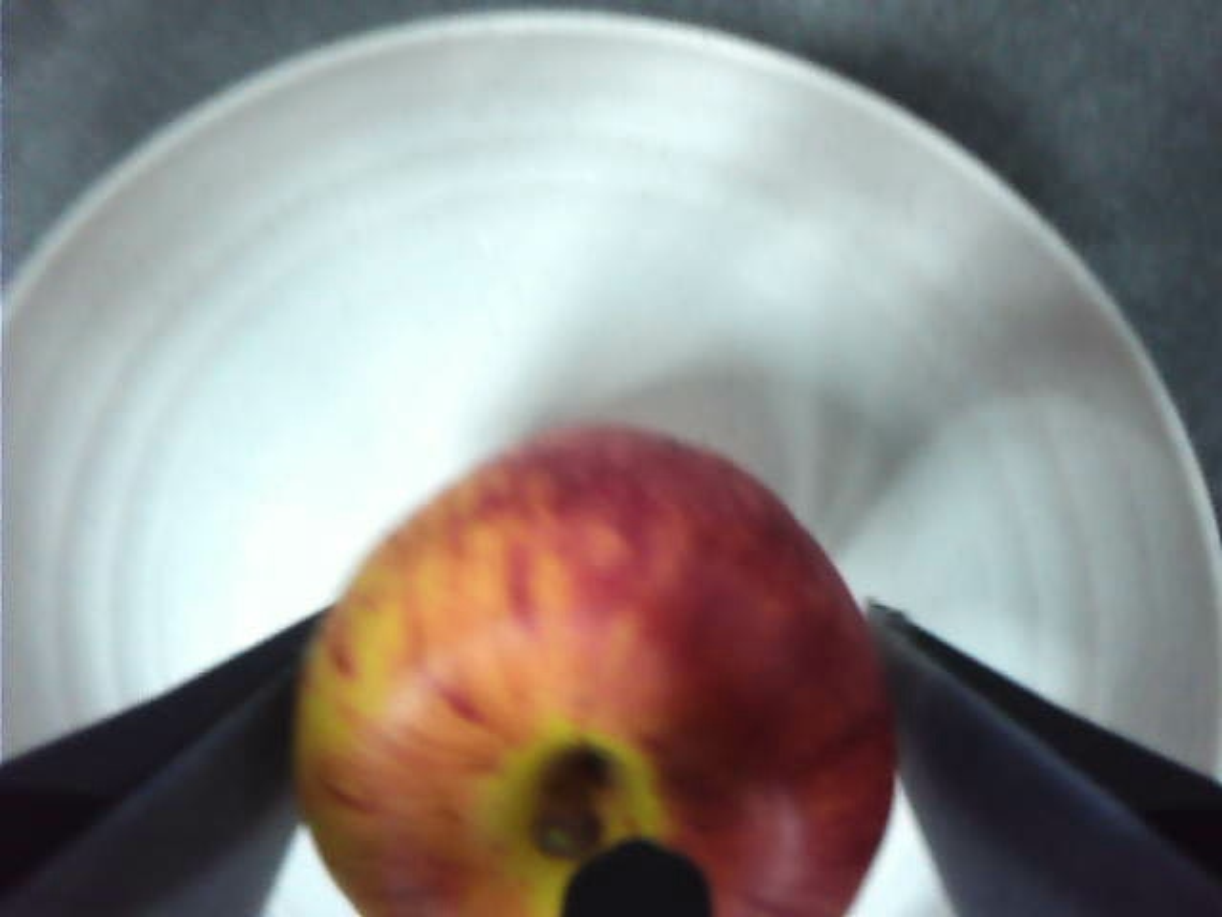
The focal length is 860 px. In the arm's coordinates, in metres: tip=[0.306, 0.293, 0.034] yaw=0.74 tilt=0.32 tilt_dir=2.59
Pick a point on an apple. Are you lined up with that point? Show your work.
Apple: at (594, 669)
Going straight down, the gripper lands at: (625, 622)
Gap right in the image ≈ 0.001 m
Gap up in the image ≈ 0.009 m (as if seen from straight overhead; perspective puts the point's pixel below the landing spot)
Image right, in the arm's axes = (cos(yaw), sin(yaw)) = (cos(0.74), sin(0.74)) = (0.738, 0.674)
Image up, in the arm's axes = (-sin(yaw), cos(yaw)) = (-0.674, 0.738)
Move = gap right × image right + gap up × image up = 0.001 × (0.738, 0.674) + 0.009 × (-0.674, 0.738) = (-0.005, 0.007) m
New position = tip + move = (0.306, 0.293) + (-0.005, 0.007) = (0.301, 0.300) m
Distance to move = √((-0.005)² + 0.007²) = 0.009 m
Lined up (within 0.02 m)? 0.009 < 0.02, so yes
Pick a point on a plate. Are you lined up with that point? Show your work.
Plate: at (384, 287)
Going straight down, the gripper lands at: (625, 622)
Gap right in the image ≈ -0.040 m
Gap up in the image ≈ 0.053 m
Image right, in the arm's axes = (cos(yaw), sin(yaw)) = (cos(0.74), sin(0.74)) = (0.738, 0.674)
Image up, in the arm's axes = (-sin(yaw), cos(yaw)) = (-0.674, 0.738)
Move = gap right × image right + gap up × image up = -0.040 × (0.738, 0.674) + 0.053 × (-0.674, 0.738) = (-0.065, 0.012) m
New position = tip + move = (0.306, 0.293) + (-0.065, 0.012) = (0.241, 0.305) m
Distance to move = √((-0.065)² + 0.012²) = 0.066 m
Lined up (within 0.02 m)? 0.066 ≥ 0.02, so no
